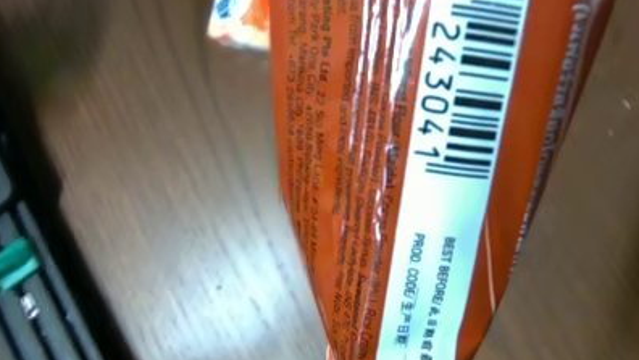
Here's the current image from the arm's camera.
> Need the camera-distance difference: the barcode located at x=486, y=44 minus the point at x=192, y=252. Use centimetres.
approx. -27.9 centimeters
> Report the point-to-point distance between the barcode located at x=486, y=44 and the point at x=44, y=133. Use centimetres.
approx. 38.2 centimeters
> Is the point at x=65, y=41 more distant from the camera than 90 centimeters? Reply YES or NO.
NO
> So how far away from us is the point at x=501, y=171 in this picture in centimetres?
approx. 5.9 centimeters
